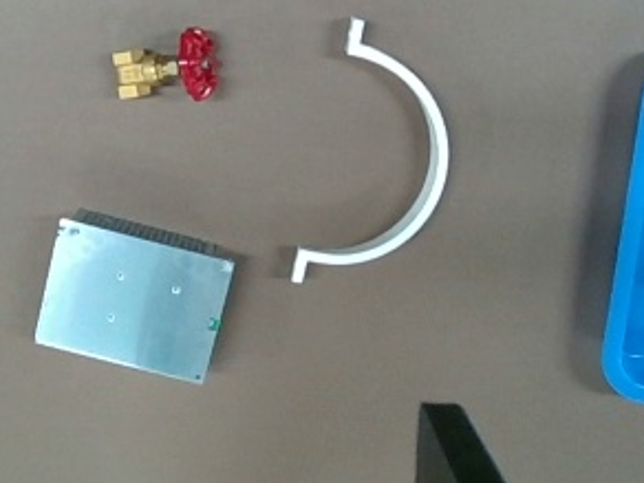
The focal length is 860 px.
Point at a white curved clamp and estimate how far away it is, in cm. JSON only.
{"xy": [439, 151], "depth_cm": 61.5}
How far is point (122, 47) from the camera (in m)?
0.634
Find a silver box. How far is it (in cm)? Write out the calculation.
Location: (135, 292)
Opposite edges: (49, 273), (222, 317)
Size in pixels = sqrt((222 - 49)^2 + (317 - 273)^2) = 179 px
True size: about 13.0 cm
Depth = focal length * true size / size in pixels = 860 * 13.0 / 179 = 62.5 cm
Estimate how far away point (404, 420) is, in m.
0.669
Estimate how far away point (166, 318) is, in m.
0.625
